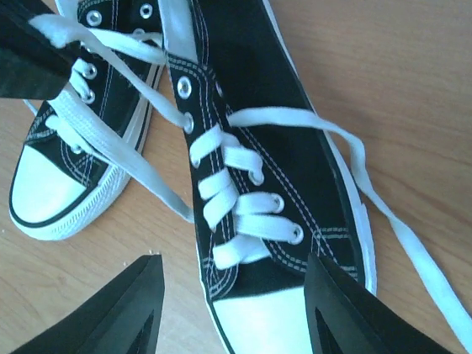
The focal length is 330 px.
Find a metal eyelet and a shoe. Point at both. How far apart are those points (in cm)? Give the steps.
Metal eyelet: pixel (183, 84), depth ≈ 15.8 cm
Shoe: pixel (64, 187), depth ≈ 20.9 cm
Gap across the image ≈ 10.0 cm
Depth gap = 20.9 − 15.8 = 5.1 cm
Straight-line distance = √(gap across the image² + depth gap²) = √(10.0² + 5.1²) = 11.2 cm
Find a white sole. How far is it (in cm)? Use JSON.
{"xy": [114, 179], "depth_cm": 22.1}
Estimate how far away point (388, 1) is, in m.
0.199
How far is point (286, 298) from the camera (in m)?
0.150
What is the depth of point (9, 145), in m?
0.287
